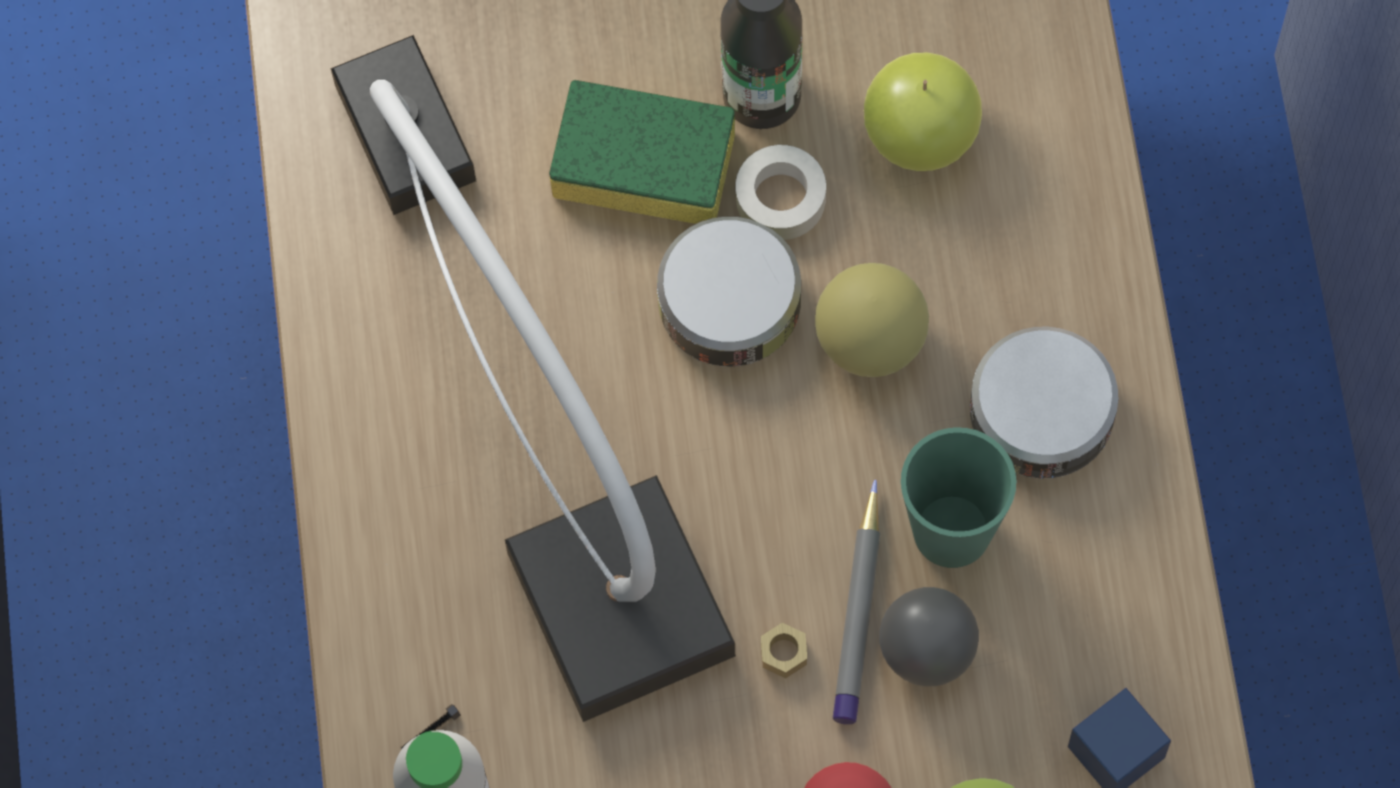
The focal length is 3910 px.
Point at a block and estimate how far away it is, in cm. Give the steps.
Position in the image: (1119, 742)
Edges: (1087, 769), (1150, 716)
Size in the image = sqrt((1150 - 1087)^2 + (769 - 716)^2) = 82 px
True size ≈ 4.6 cm
Depth = focal length * true size / size in the image = 3910 * 4.6 / 82 = 219.3 cm
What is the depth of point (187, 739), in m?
2.892
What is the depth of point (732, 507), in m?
2.283
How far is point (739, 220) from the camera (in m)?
2.309
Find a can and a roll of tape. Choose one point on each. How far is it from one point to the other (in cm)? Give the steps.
Can: pixel (729, 291), depth ≈ 229.3 cm
Roll of tape: pixel (782, 165), depth ≈ 234.3 cm
Offset in the image plane ≈ 8.3 cm
Depth offset = 234.3 - 229.3 = 5.0 cm
Straight-line distance = sqrt(offset in the image plane^2 + depth offset^2) = sqrt(8.3^2 + 5.0^2) = 9.7 cm
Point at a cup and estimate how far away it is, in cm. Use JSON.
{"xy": [956, 494], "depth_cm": 227.5}
